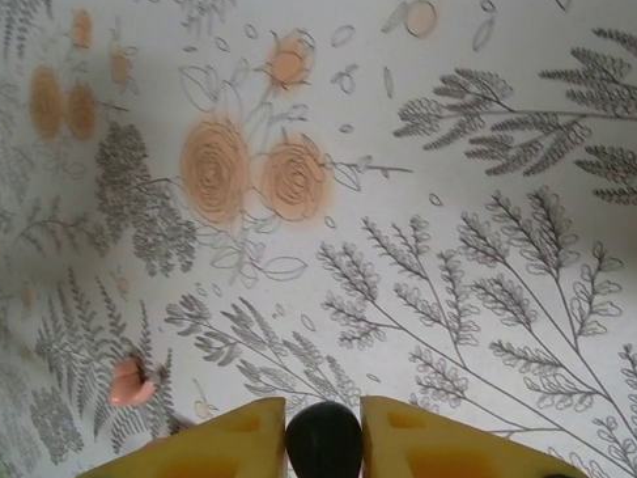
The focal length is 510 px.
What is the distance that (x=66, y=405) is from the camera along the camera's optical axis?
31.6 centimetres

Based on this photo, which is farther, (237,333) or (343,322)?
(237,333)

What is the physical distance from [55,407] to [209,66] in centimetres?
25.5

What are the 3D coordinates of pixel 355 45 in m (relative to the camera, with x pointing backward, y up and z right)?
(-0.149, 0.057, 0.011)

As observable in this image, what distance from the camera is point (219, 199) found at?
0.197m

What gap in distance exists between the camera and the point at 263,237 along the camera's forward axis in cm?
18.5

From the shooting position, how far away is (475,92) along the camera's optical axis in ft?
0.423

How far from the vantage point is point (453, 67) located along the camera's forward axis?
0.131 metres

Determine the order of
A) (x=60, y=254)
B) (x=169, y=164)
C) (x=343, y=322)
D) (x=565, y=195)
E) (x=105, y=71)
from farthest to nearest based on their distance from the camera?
(x=60, y=254) → (x=105, y=71) → (x=169, y=164) → (x=343, y=322) → (x=565, y=195)

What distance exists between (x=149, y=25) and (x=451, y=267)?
0.527ft

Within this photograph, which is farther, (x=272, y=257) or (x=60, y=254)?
(x=60, y=254)

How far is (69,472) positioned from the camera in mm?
327

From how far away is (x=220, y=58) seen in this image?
186 millimetres

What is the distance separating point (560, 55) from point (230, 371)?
161mm

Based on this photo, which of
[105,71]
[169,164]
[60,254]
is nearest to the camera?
[169,164]

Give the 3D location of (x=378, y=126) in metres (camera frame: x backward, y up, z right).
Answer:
(-0.148, 0.033, 0.017)

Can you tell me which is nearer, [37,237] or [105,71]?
[105,71]

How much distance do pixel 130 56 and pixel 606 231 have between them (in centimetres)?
19.9

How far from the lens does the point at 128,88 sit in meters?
0.226

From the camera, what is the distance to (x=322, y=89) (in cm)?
15.9

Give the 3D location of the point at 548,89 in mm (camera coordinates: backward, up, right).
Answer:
(-118, 35, 54)

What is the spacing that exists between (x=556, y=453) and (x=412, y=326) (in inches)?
1.90
